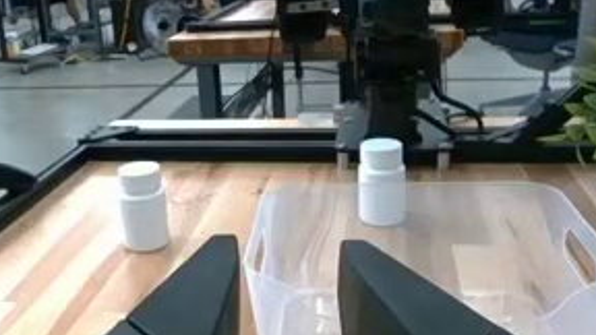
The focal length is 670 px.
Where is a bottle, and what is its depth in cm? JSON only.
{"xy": [141, 191], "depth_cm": 59.0}
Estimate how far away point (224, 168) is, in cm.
81.1
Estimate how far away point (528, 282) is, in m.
0.500
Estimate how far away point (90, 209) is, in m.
0.712
